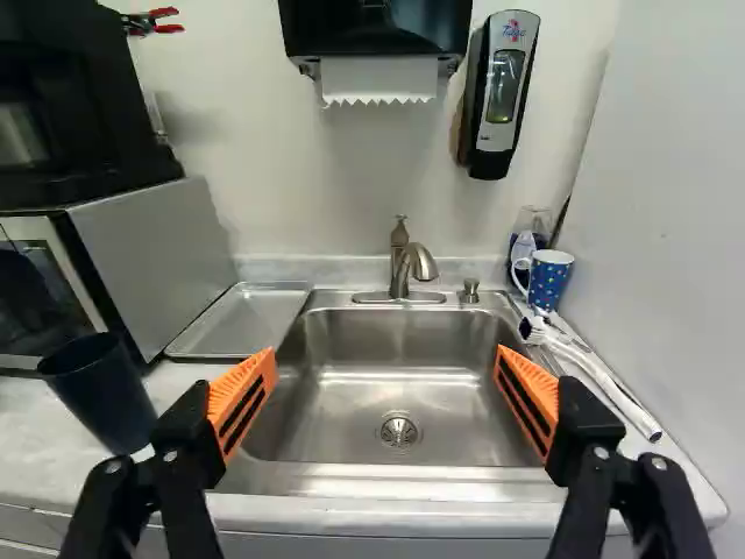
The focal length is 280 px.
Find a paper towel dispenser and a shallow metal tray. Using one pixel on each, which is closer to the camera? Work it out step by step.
Paper towel dispenser: at (319, 28), depth ≈ 41.6 cm
Shallow metal tray: at (252, 317), depth ≈ 69.7 cm
Comparison: 41.6 < 69.7
Closer: paper towel dispenser
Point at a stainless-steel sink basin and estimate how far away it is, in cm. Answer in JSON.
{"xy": [387, 408], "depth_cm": 71.3}
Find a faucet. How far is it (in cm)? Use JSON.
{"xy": [414, 255], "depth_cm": 54.0}
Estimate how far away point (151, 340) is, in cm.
52.3
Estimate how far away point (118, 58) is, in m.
0.45
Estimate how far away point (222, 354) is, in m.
0.57
